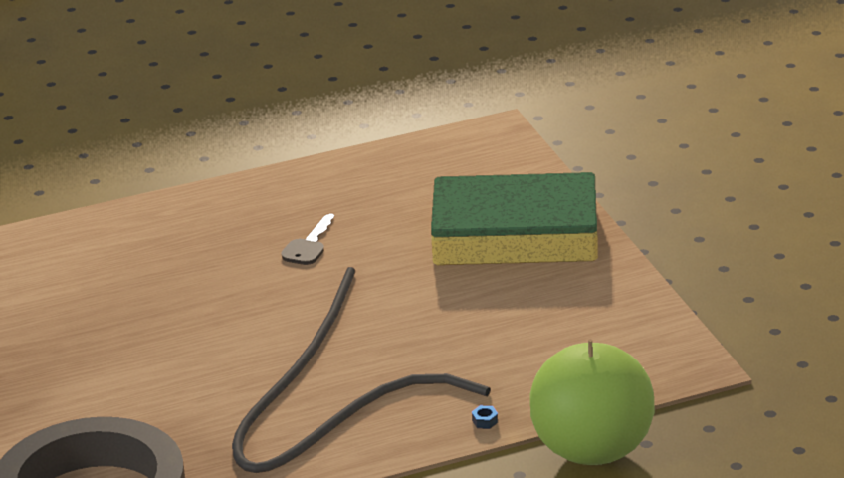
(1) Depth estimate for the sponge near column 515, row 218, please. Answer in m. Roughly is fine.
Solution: 1.6
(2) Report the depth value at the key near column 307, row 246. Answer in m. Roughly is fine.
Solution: 1.6
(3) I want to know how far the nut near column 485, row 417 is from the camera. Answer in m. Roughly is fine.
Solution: 1.5
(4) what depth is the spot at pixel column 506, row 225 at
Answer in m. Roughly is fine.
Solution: 1.6
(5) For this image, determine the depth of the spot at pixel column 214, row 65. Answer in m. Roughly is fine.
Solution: 1.9
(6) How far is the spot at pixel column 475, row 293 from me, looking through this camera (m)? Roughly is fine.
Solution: 1.6
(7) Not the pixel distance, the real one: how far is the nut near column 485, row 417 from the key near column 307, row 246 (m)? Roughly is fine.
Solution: 0.2
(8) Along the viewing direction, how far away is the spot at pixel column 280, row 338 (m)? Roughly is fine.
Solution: 1.5
